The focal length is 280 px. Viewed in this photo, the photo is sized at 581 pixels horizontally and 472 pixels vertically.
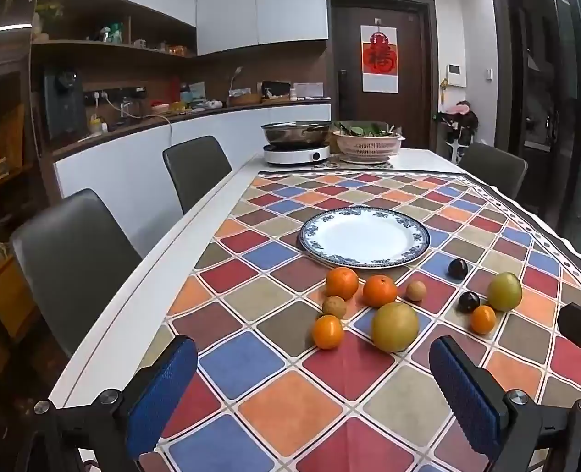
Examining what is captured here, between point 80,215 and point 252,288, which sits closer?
point 252,288

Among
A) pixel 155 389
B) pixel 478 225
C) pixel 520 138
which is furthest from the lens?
pixel 520 138

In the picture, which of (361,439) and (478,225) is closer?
(361,439)

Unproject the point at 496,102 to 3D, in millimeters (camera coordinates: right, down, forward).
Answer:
(1485, -1038, 1500)

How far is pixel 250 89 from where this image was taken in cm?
216.4

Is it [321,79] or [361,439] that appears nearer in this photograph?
[361,439]

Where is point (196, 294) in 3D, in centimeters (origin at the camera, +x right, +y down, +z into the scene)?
(-13.0, 7.9, 36.8)

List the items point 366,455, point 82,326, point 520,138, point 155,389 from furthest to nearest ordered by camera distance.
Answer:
point 520,138 > point 82,326 > point 366,455 > point 155,389

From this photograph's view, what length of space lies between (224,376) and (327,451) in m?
0.12

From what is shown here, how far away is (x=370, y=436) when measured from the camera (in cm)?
17.6

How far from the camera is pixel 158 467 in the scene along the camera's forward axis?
154mm

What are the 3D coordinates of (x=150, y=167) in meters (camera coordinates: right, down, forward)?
(-0.679, -0.340, 1.217)

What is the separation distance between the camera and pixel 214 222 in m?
0.59

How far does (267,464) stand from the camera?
163 mm

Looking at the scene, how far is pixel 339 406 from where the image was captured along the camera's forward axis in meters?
0.21

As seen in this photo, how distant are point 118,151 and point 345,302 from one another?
1.12 meters

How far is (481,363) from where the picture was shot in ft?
0.70

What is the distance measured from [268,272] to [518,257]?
431 mm

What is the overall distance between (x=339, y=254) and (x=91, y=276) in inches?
27.26

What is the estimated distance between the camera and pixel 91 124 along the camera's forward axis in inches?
44.98

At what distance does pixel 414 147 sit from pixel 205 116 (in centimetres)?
187.5

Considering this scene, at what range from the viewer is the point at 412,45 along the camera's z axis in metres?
1.99

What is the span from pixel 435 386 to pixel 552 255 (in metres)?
0.41
